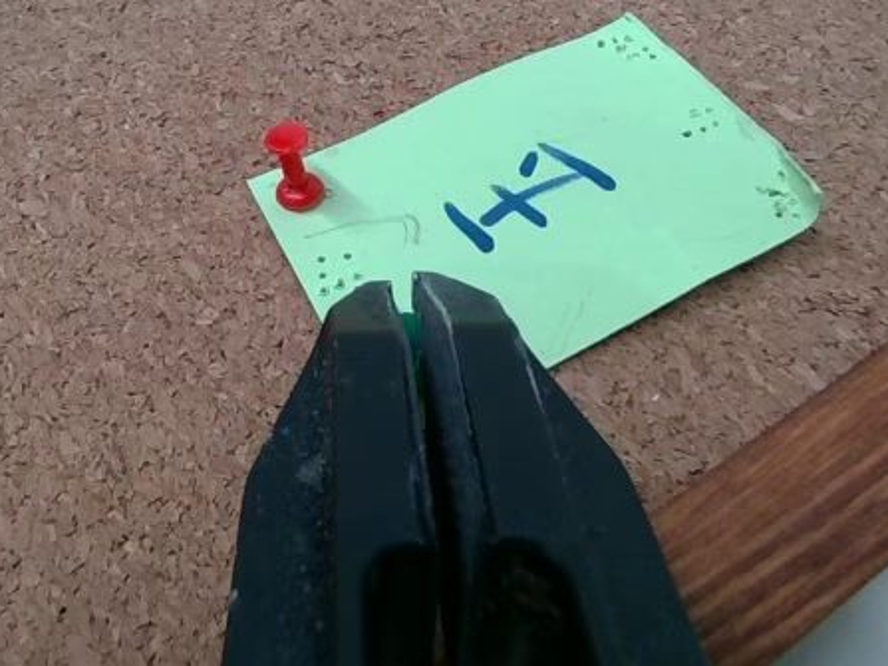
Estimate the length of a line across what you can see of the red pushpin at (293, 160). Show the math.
True size ≈ 1.4 cm
Endpoints: (285, 122), (304, 209)
Apparent size = √((304 − 285)² + (209 − 122)²) = 89 px
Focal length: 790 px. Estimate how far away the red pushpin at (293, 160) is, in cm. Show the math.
Distance from the camera = focal length × true size ÷ apparent size = 790 × 1.4 ÷ 89 = 12.4 cm
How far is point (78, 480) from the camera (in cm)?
10.1
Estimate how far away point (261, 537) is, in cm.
6.2
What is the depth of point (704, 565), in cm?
8.7
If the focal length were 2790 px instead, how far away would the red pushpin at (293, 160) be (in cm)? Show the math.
Distance from the camera = focal length × true size ÷ apparent size = 2790 × 1.4 ÷ 89 = 43.9 cm
